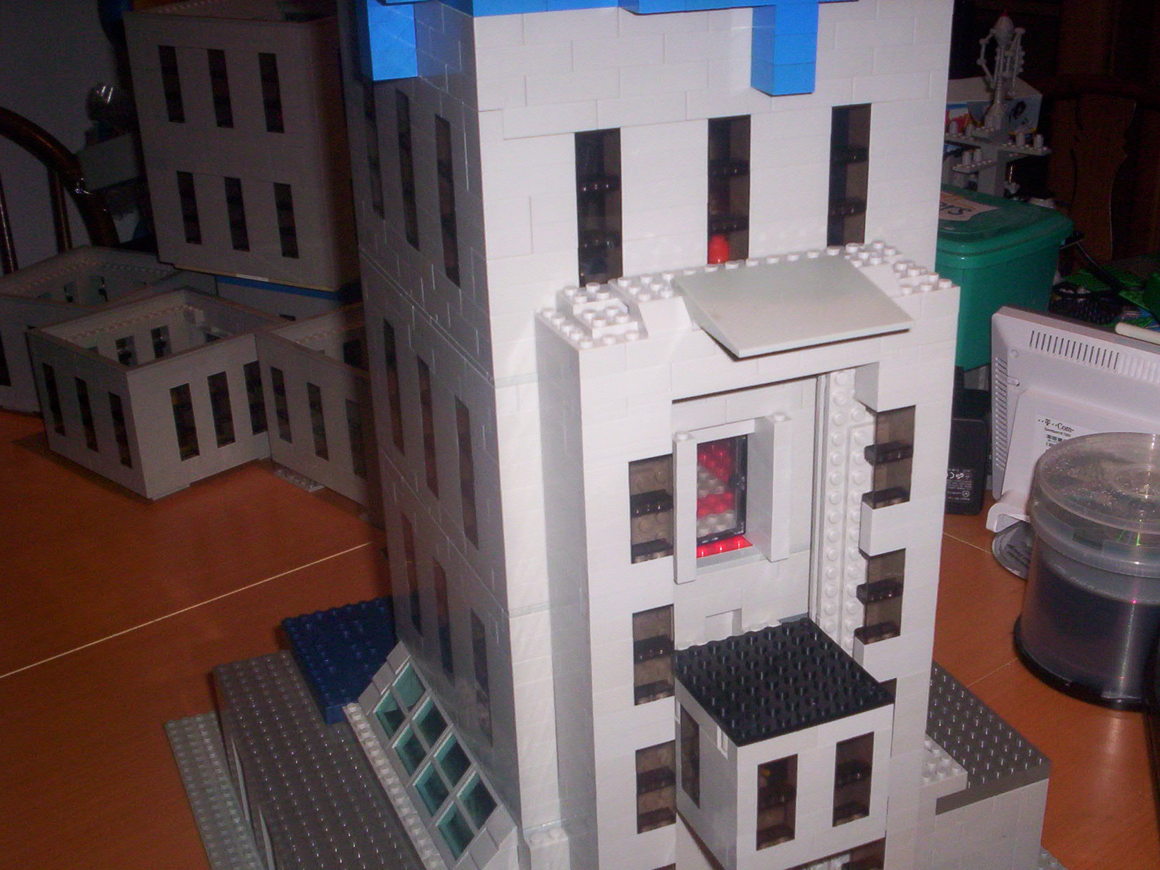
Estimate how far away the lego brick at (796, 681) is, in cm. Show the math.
Edges: (677, 653), (892, 701)
Physical span ≈ 8.2 cm
Apparent span = √((892 - 677)² + (701 - 653)²) = 220 px
Focal length ≈ 1530 px
Depth = focal length · physical span / apparent span = 1530 · 8.2 / 220 = 57.0 cm
